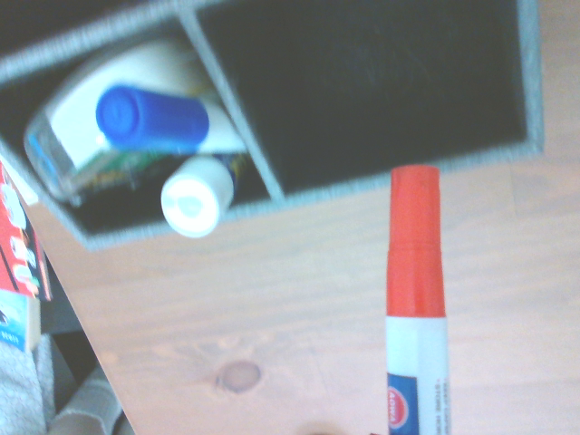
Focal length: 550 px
Need depth of point x=520, y=274 from the camera. Reply in plain English. -> About 0.262 meters.
How far away does point x=229, y=344 sit from the point where this was shot? Reply in plain English. -> It's 0.319 meters away.
dist point x=149, y=308 to point x=520, y=274? Reply in plain English. -> Estimated: 0.202 meters.
How much is the distance from point x=311, y=43 to point x=176, y=284? Reply in plain English. -> About 0.151 meters.
